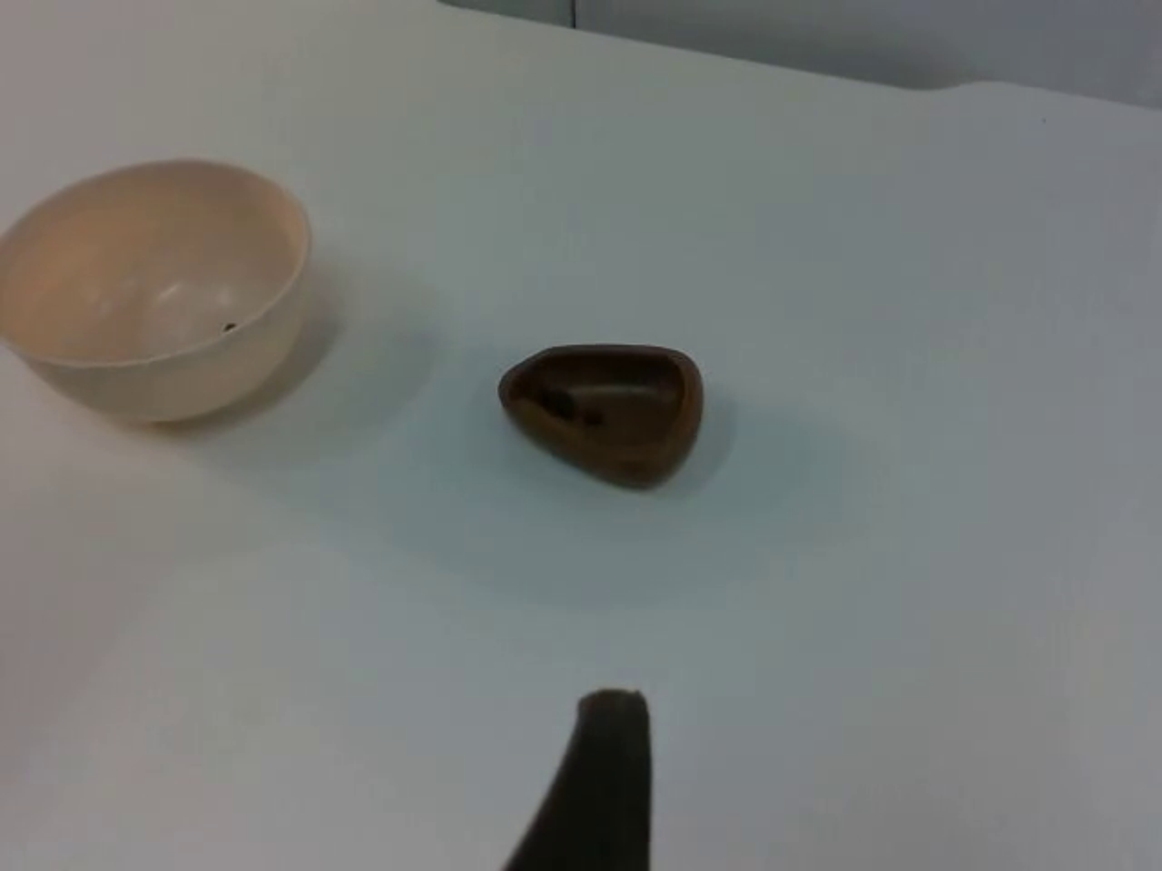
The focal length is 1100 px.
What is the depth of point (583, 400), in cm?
52.0
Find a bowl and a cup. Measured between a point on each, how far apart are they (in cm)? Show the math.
Bowl: pixel (158, 285), depth ≈ 56.8 cm
Cup: pixel (603, 409), depth ≈ 51.8 cm
Gap across the image ≈ 23.5 cm
Depth gap = 56.8 - 51.8 = 5.0 cm
Total distance = sqrt(gap across the image^2 + depth gap^2) = sqrt(23.5^2 + 5.0^2) = 24.0 cm
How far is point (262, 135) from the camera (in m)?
0.685
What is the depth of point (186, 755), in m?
0.416
